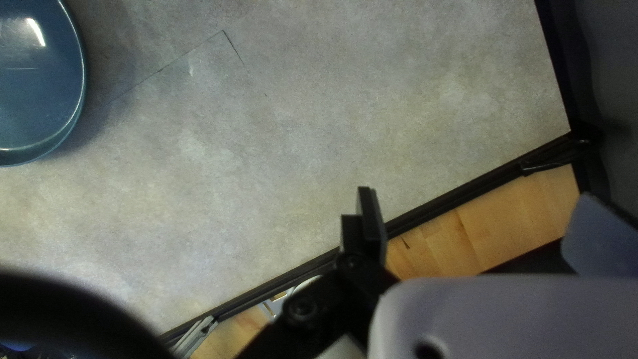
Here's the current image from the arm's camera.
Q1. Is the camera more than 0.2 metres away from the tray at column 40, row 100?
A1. yes

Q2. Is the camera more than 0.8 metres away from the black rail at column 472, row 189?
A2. no

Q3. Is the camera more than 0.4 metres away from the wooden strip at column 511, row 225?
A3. yes

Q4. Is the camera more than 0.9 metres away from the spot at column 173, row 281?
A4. no

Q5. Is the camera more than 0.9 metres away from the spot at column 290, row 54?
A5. no

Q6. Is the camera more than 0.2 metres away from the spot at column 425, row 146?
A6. yes

